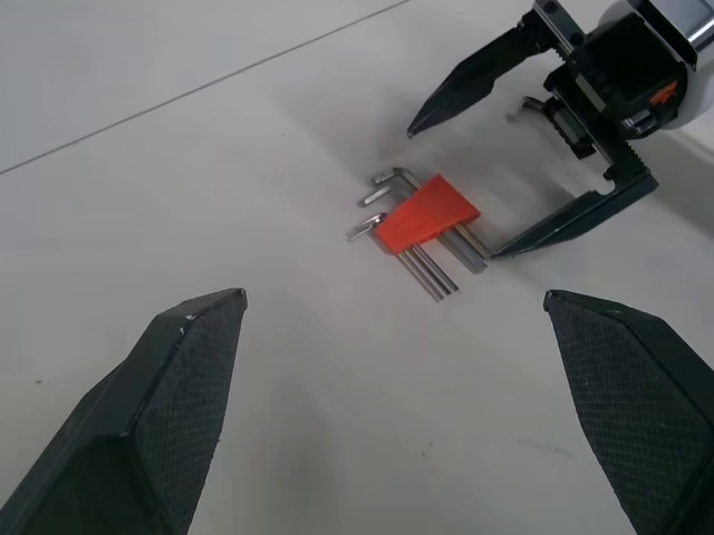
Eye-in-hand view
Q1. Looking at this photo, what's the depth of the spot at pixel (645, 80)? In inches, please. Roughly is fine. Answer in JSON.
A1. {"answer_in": 7}

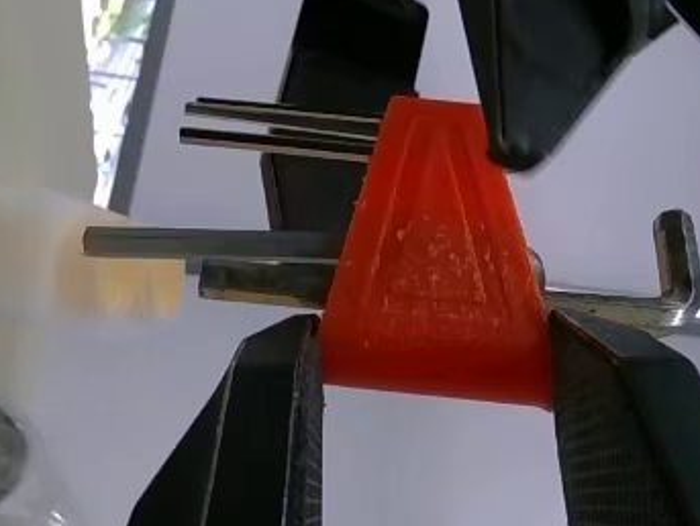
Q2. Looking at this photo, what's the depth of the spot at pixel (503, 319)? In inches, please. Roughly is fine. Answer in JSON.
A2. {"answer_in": 4}

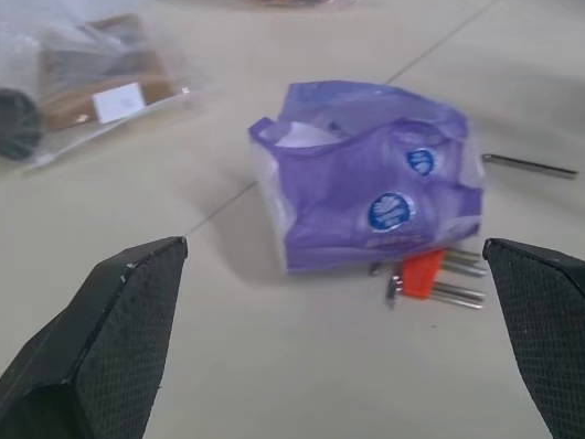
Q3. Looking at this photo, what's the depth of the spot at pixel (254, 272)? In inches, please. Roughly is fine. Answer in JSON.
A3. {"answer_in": 10}

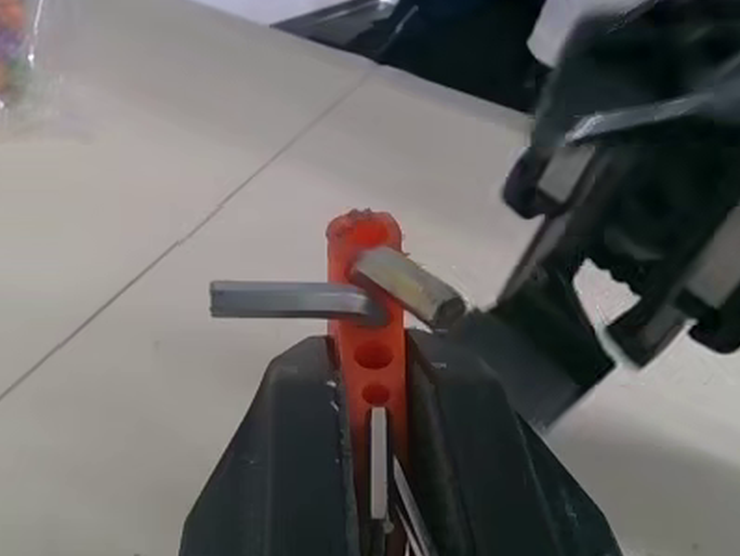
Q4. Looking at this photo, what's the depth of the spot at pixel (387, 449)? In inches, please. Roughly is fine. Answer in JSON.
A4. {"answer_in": 3}

